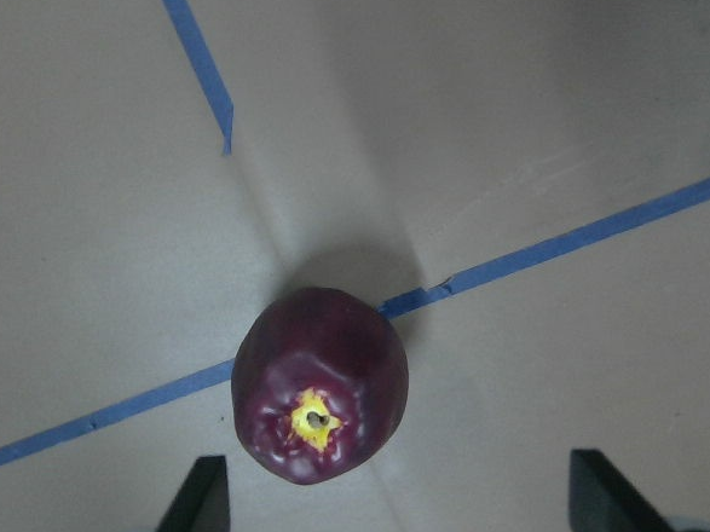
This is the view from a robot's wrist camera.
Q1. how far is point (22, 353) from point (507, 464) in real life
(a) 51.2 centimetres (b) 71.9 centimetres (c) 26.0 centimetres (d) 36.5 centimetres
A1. (c)

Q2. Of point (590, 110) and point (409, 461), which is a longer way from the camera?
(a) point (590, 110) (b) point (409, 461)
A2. (b)

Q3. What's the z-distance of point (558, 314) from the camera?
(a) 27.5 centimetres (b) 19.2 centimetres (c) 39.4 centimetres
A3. (a)

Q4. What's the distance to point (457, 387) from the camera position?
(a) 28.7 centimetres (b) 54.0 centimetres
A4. (a)

